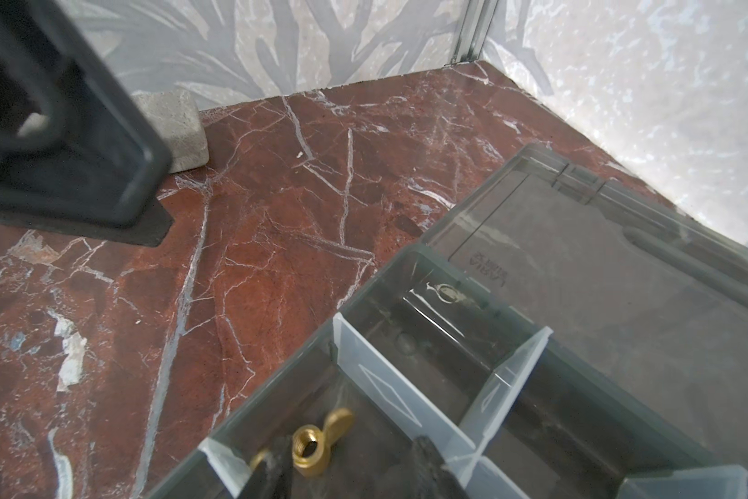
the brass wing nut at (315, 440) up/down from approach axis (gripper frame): down: 4.1 centimetres
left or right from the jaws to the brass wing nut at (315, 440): left
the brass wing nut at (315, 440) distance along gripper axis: 3.4 centimetres
